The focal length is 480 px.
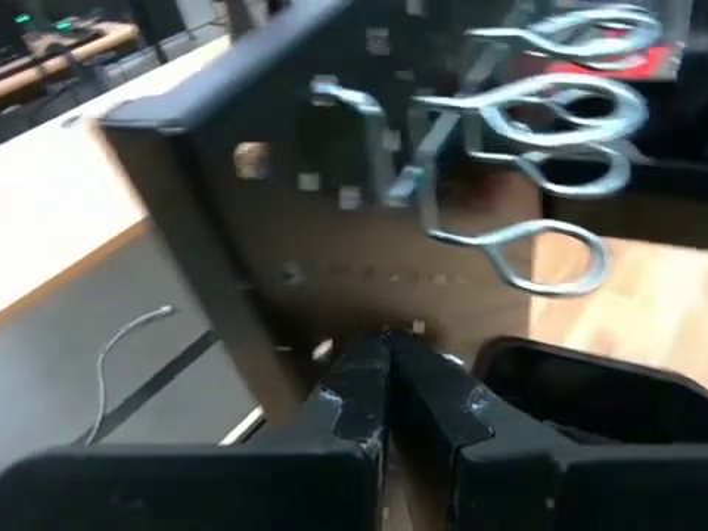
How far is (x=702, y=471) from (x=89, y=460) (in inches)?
1.76

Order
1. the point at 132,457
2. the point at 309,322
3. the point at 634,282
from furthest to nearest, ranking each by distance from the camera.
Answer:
1. the point at 634,282
2. the point at 309,322
3. the point at 132,457

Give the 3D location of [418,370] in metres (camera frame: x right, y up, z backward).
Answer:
(0.011, -0.018, -0.082)

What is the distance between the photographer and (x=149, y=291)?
1983mm

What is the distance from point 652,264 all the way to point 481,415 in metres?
0.603

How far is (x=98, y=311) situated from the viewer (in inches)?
77.04

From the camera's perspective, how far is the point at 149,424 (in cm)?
151.7

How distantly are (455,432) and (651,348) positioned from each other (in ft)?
1.702

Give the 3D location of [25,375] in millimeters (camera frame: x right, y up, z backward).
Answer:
(-1250, -419, -1776)

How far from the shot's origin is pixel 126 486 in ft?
0.112

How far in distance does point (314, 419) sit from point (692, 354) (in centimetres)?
53.9

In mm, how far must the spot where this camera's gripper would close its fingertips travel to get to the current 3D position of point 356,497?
75

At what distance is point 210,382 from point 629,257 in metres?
1.362

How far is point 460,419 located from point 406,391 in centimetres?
1.9

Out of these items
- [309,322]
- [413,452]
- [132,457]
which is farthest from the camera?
[309,322]

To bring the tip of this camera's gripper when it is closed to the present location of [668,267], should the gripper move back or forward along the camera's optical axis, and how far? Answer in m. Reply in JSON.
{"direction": "forward", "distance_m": 0.448}

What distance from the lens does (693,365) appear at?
0.467 m

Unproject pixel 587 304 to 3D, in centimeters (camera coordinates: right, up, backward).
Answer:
(26.5, -4.5, -54.5)

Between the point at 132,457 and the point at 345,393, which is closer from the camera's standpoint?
the point at 132,457

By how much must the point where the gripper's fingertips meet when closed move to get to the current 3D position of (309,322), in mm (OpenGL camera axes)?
(-19, 6, -4)

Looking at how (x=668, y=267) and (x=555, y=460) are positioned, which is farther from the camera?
(x=668, y=267)

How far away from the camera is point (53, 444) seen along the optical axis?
1.520 meters

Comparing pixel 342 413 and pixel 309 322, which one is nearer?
pixel 342 413

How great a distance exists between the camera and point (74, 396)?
1.653 meters

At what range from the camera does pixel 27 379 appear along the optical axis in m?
1.754

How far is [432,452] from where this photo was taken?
7.1 cm

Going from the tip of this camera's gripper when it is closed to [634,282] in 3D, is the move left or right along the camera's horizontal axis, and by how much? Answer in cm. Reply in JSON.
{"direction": "right", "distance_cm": 31.6}
